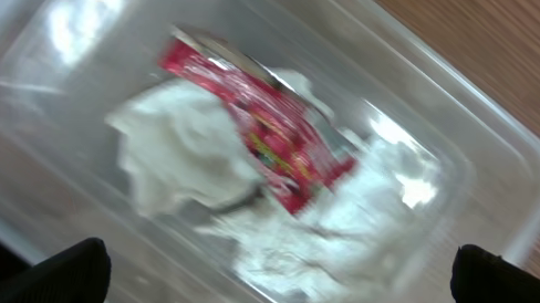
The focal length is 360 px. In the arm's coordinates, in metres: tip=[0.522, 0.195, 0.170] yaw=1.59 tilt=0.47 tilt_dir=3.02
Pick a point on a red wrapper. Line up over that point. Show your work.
Red wrapper: at (282, 125)
Where the gripper would land: (265, 185)
Gap right in the picture ~ 0.011 m
Gap up in the picture ~ 0.039 m
Picture right, in the arm's axes = (cos(yaw), sin(yaw)) = (cos(1.59), sin(1.59)) = (-0.019, 1.000)
Picture up, in the arm's axes = (-sin(yaw), cos(yaw)) = (-1.000, -0.019)
Move = gap right * picture right + gap up * picture up = 0.011 * (-0.019, 1.000) + 0.039 * (-1.000, -0.019) = (-0.039, 0.010) m
Target = tip + move = (0.522, 0.195) + (-0.039, 0.010) = (0.483, 0.205) m
Length of the move = sqrt((-0.039)**2 + 0.010**2) = 0.040 m
Already lined up (within 0.02 m)? 0.040 >= 0.02, so no
